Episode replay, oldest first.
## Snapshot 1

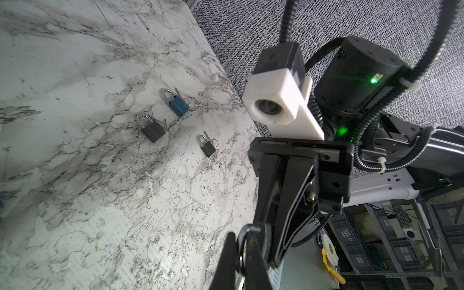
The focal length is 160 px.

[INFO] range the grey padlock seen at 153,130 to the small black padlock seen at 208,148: 5.3 inches.
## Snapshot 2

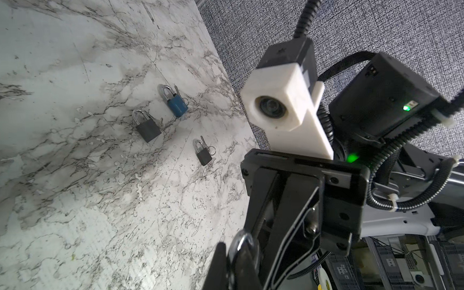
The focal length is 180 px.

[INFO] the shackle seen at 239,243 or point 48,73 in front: The shackle seen at 239,243.
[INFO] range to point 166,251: 9.9 inches.
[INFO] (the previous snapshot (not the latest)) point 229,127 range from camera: 20.5 inches.
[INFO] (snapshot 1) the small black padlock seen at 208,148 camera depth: 15.4 inches.
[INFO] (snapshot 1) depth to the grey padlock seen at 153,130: 11.4 inches.
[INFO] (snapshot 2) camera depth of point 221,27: 27.8 inches.
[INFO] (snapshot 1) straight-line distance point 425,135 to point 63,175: 19.0 inches.
